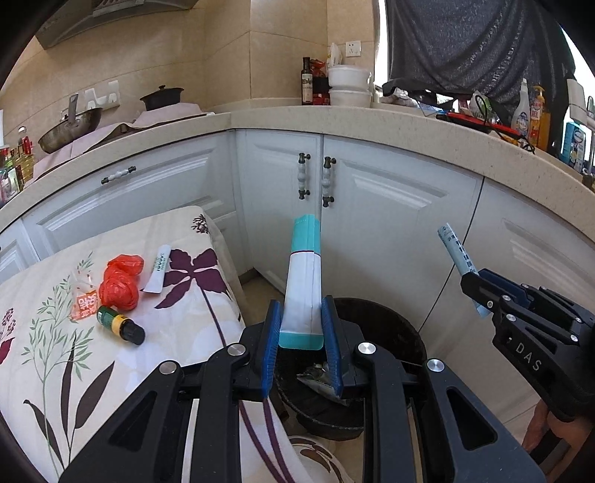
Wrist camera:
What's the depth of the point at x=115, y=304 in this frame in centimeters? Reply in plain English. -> Its depth is about 17.9 centimeters.
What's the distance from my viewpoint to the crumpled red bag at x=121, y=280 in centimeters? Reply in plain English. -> Roughly 18.8 centimeters from the viewpoint.
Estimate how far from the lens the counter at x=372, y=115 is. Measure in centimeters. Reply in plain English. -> 32.8 centimeters.
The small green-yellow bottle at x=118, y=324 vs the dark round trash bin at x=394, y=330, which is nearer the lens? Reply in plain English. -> The closer one is the small green-yellow bottle.
